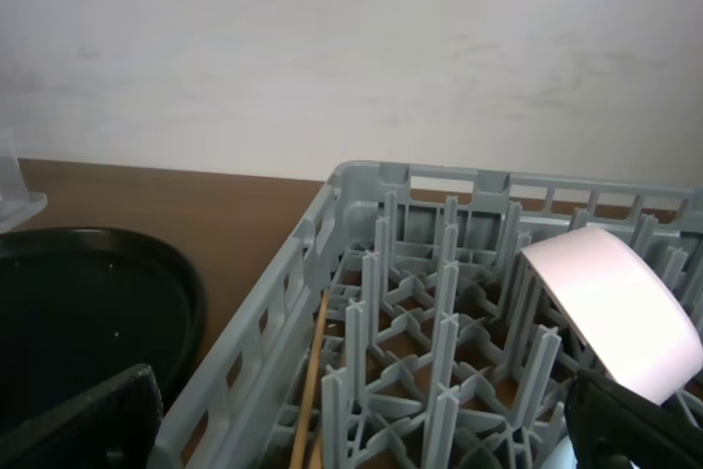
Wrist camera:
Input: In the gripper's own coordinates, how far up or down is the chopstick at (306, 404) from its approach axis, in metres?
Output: 0.142 down
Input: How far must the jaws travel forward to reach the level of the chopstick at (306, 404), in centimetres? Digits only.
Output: 12.9
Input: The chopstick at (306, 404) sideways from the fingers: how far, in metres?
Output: 0.033 to the left
